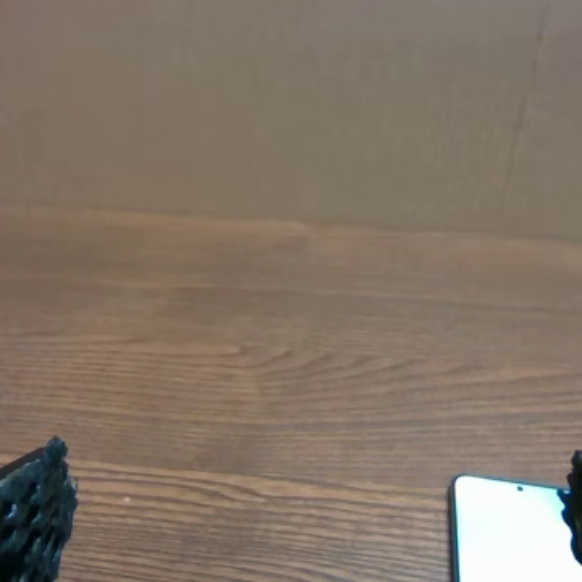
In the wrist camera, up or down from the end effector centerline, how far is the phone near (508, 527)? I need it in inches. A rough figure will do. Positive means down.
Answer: 6
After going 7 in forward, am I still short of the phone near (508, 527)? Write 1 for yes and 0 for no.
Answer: 0
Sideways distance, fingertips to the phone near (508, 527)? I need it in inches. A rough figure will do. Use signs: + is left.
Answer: -4
